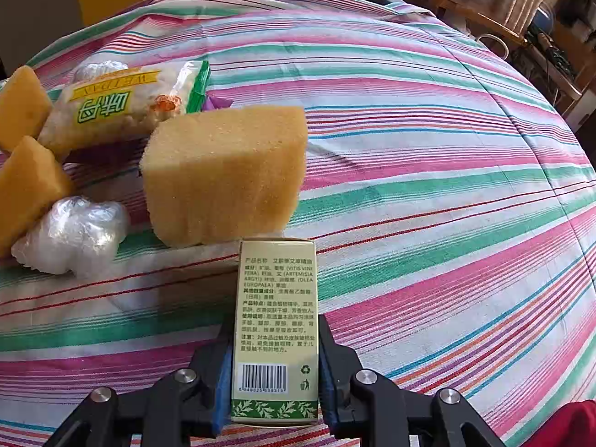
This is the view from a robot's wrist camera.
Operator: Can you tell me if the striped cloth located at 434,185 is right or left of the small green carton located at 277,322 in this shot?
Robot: right
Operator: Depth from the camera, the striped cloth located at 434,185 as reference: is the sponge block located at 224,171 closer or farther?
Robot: closer
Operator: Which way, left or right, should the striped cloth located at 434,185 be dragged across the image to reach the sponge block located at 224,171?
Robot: left
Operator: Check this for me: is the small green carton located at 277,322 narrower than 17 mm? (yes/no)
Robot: no
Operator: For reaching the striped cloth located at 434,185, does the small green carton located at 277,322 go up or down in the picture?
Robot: up
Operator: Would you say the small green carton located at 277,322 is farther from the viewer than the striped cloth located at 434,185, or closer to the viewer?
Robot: closer
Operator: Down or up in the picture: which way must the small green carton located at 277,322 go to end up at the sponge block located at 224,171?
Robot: up
